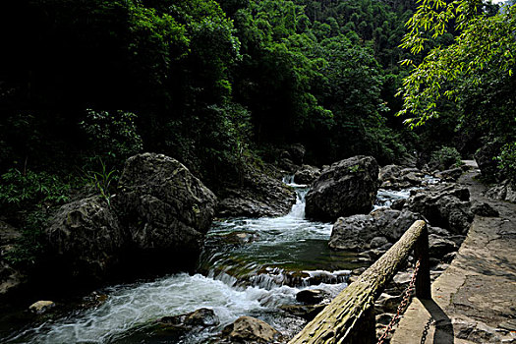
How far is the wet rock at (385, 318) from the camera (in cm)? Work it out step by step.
Endpoints: (375, 316), (393, 316)
Actual size ≈ 23.1 cm
Size in the image = 393 - 375 = 18 px
Focal length ≈ 260 px
Distance from the camera = focal length * actual size / size in the image = 260 * 23.1 / 18 = 333.7 cm
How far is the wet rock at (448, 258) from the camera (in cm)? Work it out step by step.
Endpoints: (454, 251), (445, 263)
Actual size ≈ 28.5 cm
Size in the image = sqrt((454 - 445)^2 + (263 - 251)^2) = 15 px
Distance from the camera = focal length * actual size / size in the image = 260 * 28.5 / 15 = 494.0 cm
